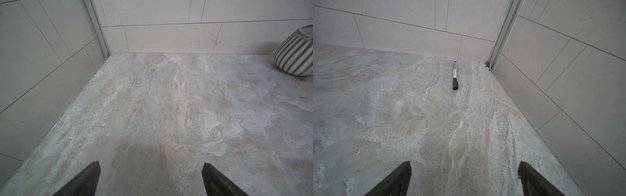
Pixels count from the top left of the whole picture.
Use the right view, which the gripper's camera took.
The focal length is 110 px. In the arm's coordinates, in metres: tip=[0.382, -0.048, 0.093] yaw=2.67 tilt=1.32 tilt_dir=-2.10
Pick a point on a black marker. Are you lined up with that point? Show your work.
Black marker: at (455, 75)
Spot straight below the gripper: (454, 187)
Error right in the picture ≈ -0.023 m
Error up in the picture ≈ 0.253 m
Picture right, in the arm's axes = (cos(yaw), sin(yaw)) = (cos(2.67), sin(2.67)) = (-0.891, 0.454)
Picture up, in the arm's axes = (-sin(yaw), cos(yaw)) = (-0.454, -0.891)
Move = error right × picture right + error up × picture up = -0.023 × (-0.891, 0.454) + 0.253 × (-0.454, -0.891) = (-0.094, -0.236) m
New position = tip + move = (0.382, -0.048) + (-0.094, -0.236) = (0.288, -0.284) m
Length of the move = √((-0.094)² + (-0.236)²) = 0.254 m
Lined up (within 0.02 m)? 0.254 ≥ 0.02, so no
